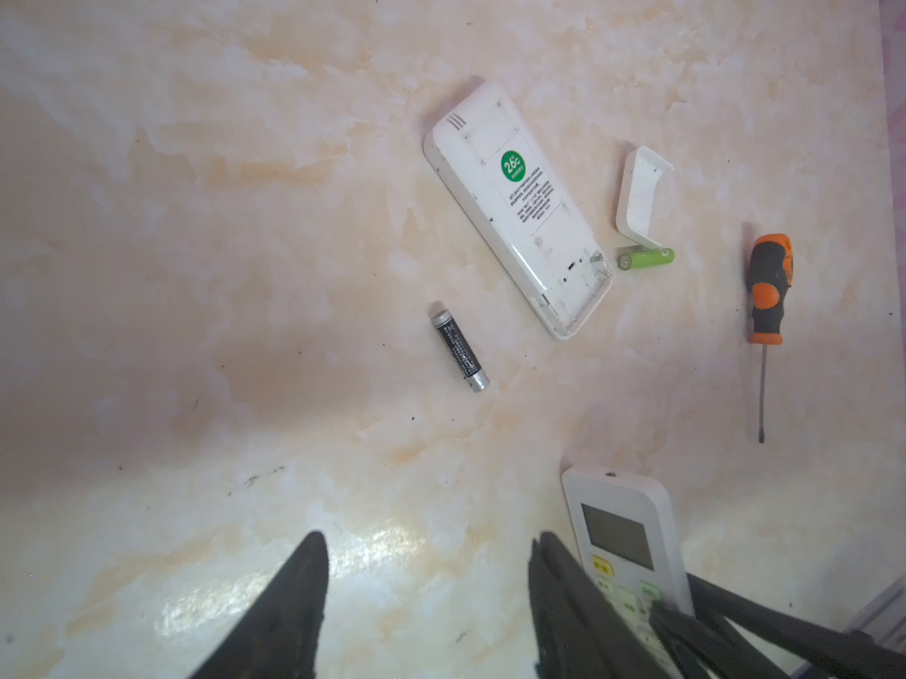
Would a rightward sideways sweep of the gripper, in the camera's view, be the direction that could clip the green battery at 646,257?
[a] yes
[b] no
Answer:
[a]
Suppose a robot must pull the green battery at 646,257, not push it, so it lines up with the image centre. Which side of the green battery at 646,257 should the gripper hold, left or right?
[a] left
[b] right
Answer:
[a]
To bring the orange-and-black screwdriver at 772,253 to the middle of the view, should the image content be dragged left or right?
[a] right
[b] left
Answer:
[b]
